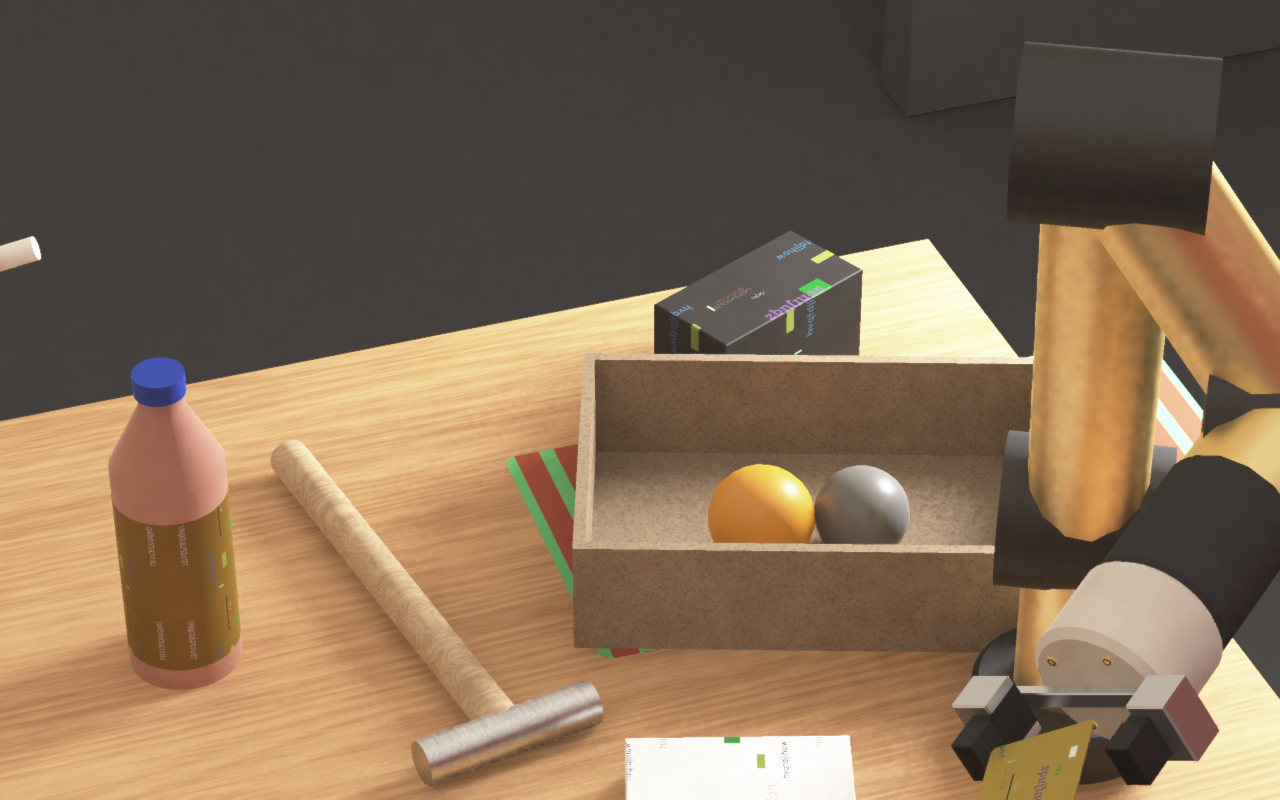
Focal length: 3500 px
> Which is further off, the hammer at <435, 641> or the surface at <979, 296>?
The surface at <979, 296>
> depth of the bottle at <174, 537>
6.5 feet
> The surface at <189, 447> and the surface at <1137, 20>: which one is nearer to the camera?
The surface at <189, 447>
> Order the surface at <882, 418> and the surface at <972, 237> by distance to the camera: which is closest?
The surface at <882, 418>
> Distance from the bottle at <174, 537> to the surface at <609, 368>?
1.1 feet
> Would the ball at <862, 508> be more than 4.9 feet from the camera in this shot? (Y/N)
Y
